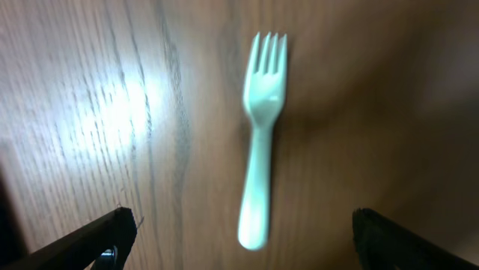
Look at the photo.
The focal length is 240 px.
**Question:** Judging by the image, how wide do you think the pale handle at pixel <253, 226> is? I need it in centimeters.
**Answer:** About 1.9 centimetres.

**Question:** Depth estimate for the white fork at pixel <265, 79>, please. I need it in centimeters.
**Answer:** About 16.1 centimetres.

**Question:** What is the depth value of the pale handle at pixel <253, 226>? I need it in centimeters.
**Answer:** About 19.4 centimetres.

